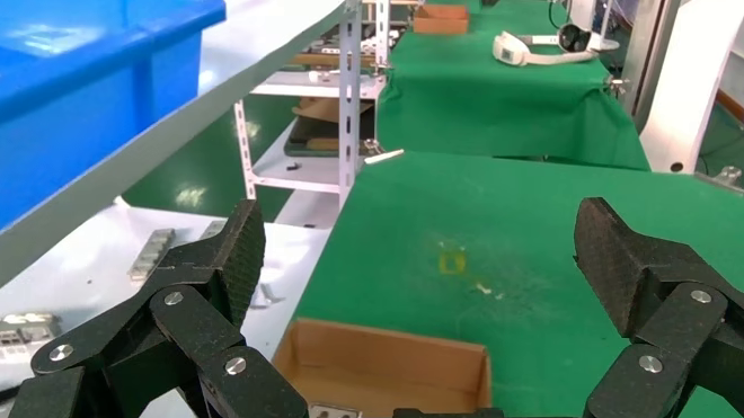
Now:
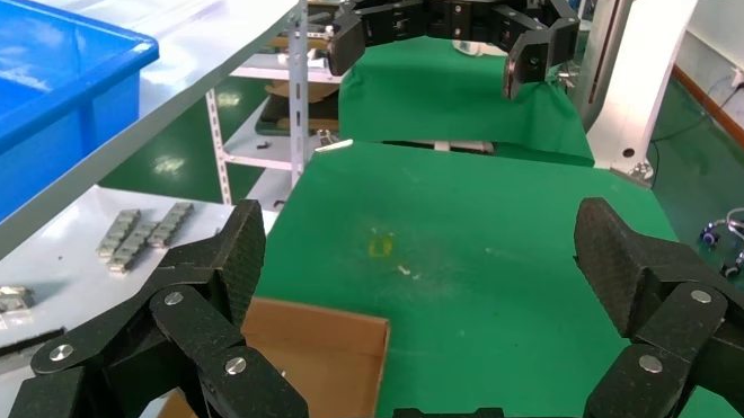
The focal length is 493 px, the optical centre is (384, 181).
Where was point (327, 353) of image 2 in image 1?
[409, 388]
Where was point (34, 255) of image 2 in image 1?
[62, 278]
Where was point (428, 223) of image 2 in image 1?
[503, 236]
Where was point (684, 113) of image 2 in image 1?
[723, 128]
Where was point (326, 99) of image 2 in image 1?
hidden
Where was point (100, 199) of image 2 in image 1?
[130, 219]
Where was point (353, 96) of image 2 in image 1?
[391, 110]
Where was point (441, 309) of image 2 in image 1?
[535, 333]
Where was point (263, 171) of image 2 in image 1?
[291, 194]
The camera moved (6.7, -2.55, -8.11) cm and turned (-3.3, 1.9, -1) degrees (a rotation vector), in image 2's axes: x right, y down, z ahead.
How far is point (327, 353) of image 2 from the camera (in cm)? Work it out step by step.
Match in image 1: (409, 388)
Lens distortion: small
Without the rotation = (409, 388) rotated by (3.3, -1.9, 1) degrees = (389, 355)
Shift in x = 389 − 327 = 62 px
Pixels from centre = 389 − 384 = 5 px
Depth = (focal length × move right − pixels from centre × move ahead) / shift = (493 × 6.7 − 5 × (-8.11)) / 62 = (3303.1 − (-40.55)) / 62 = 3343.65 / 62 = 53.9 cm
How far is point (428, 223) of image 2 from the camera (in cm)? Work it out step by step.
Match in image 1: (503, 236)
Lens distortion: small
Without the rotation = (503, 236) rotated by (3.3, -1.9, 1) degrees = (485, 209)
Shift in x = 485 − 428 = 57 px
Pixels from centre = 485 − 384 = 101 px
Depth = (focal length × move right − pixels from centre × move ahead) / shift = (493 × 6.7 − 101 × (-8.11)) / 57 = (3303.1 − (-819.11)) / 57 = 4122.21 / 57 = 72.3 cm
